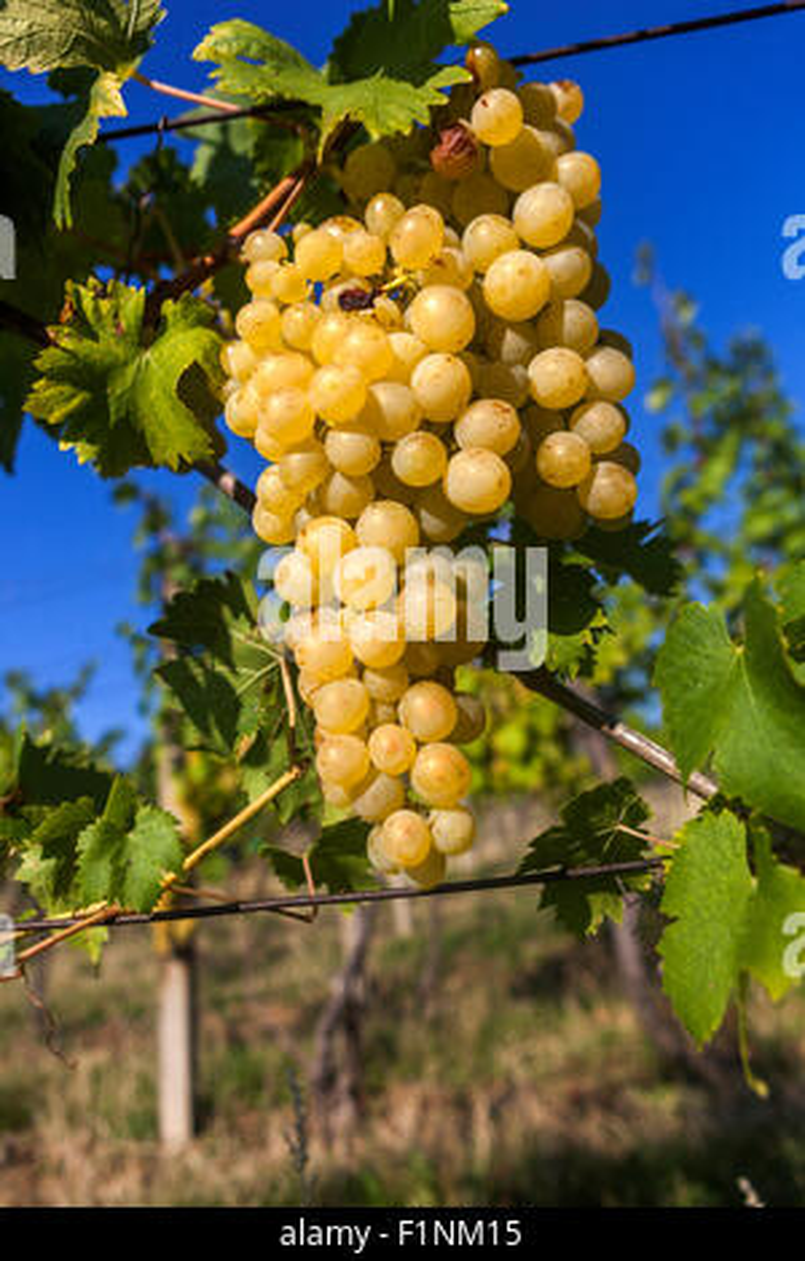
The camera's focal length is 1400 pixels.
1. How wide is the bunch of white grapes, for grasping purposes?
117 millimetres
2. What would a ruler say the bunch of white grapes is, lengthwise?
238 millimetres
